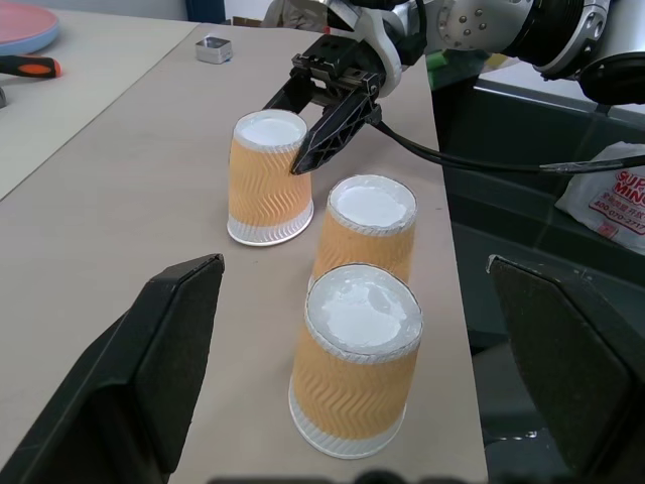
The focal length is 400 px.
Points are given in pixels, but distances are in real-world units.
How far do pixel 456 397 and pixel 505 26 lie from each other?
0.918 feet

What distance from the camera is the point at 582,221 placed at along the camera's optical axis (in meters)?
1.03

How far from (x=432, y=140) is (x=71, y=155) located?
377 mm

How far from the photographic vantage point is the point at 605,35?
306 millimetres

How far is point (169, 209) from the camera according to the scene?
1.126 feet

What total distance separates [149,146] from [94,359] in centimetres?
39.9

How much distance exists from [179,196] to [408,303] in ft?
0.84

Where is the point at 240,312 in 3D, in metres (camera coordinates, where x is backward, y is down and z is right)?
(-0.269, 0.046, -0.055)

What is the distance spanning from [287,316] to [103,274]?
14.0 cm

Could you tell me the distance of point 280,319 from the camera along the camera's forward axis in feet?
0.87

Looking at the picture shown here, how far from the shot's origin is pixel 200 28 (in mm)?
701

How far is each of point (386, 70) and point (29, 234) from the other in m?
0.31

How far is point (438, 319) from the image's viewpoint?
0.884 ft

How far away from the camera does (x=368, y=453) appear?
20.3cm

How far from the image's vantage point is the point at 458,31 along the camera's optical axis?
1.044ft

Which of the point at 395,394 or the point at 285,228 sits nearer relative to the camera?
the point at 395,394

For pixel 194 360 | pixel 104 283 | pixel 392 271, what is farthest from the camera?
pixel 104 283

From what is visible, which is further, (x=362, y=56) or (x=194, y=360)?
(x=362, y=56)

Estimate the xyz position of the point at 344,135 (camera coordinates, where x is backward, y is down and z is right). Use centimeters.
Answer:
(-29.9, -8.2, 1.7)

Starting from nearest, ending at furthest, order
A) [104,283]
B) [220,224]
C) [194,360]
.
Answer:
1. [194,360]
2. [104,283]
3. [220,224]

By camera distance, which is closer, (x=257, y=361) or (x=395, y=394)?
(x=395, y=394)

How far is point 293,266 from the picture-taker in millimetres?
298

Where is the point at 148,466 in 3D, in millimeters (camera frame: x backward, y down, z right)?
(-66, 37, -29)
